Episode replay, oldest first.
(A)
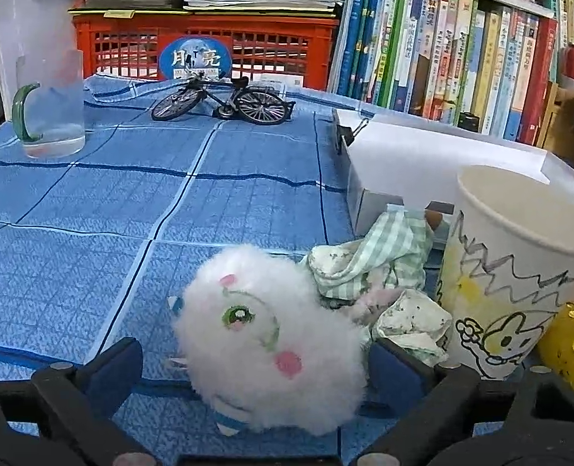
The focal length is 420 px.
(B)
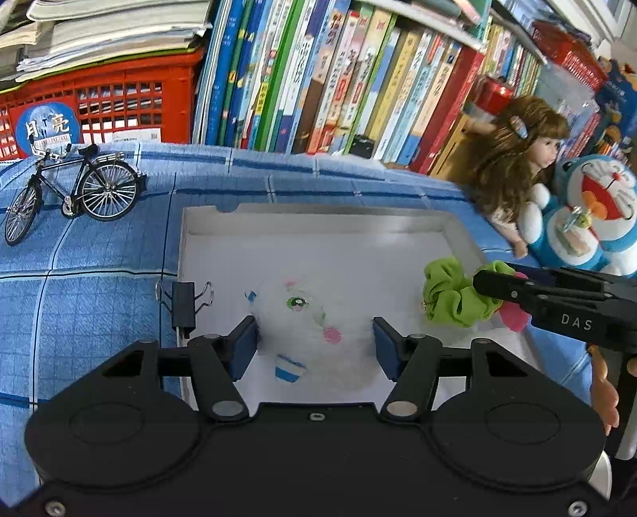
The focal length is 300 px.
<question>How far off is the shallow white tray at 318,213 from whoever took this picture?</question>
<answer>Approx. 10.7 inches</answer>
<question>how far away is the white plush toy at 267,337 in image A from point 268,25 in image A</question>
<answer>Approx. 18.9 inches</answer>
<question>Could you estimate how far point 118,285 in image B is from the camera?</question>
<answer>Approx. 7.5 inches</answer>
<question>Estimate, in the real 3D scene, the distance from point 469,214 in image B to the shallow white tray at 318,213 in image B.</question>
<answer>Approx. 10.6 inches</answer>
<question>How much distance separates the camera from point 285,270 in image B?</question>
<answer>Approx. 9.4 inches</answer>
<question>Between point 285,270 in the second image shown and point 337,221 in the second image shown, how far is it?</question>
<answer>Approx. 3.0 inches</answer>
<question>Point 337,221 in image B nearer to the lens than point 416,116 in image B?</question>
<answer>Yes</answer>
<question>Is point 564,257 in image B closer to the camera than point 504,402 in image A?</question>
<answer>No</answer>
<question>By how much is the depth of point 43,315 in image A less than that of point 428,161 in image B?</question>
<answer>10.3 inches</answer>
